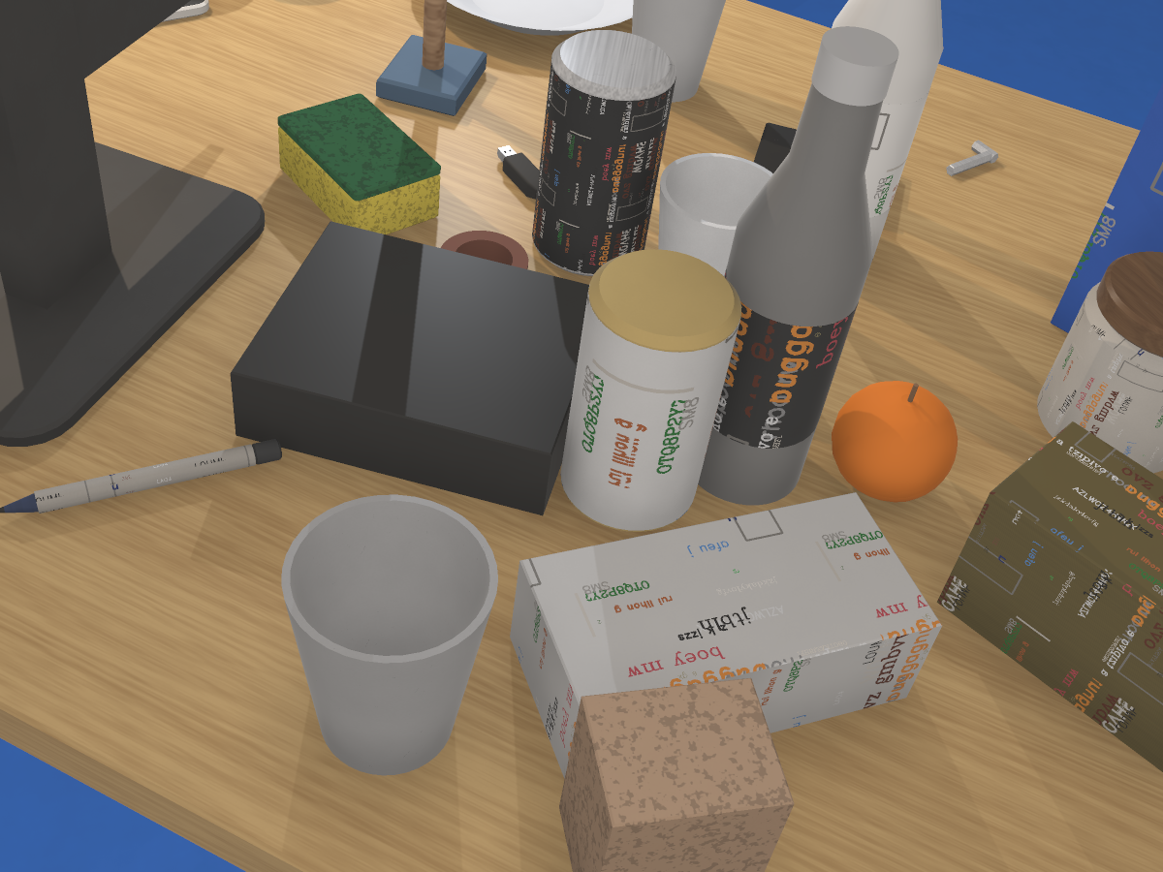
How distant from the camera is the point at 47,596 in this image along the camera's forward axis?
0.578m

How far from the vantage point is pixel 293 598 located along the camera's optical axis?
0.478 m

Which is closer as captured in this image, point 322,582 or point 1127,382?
point 322,582

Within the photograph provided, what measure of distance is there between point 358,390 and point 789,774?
0.841 ft

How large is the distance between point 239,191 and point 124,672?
1.062ft

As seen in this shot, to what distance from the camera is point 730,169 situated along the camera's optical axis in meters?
0.743

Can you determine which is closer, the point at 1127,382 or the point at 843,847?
the point at 843,847

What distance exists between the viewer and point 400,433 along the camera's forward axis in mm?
626

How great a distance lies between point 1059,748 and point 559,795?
218mm

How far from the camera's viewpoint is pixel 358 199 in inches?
29.39

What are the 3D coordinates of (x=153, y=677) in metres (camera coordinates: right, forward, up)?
(-0.175, 0.556, -0.099)

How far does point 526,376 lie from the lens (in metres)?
0.647

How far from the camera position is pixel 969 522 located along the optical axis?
2.204 ft

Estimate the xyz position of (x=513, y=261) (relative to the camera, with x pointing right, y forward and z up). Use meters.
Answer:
(-0.037, 0.746, 0.096)

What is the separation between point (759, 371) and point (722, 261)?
0.125m

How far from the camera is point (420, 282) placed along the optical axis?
0.687 meters
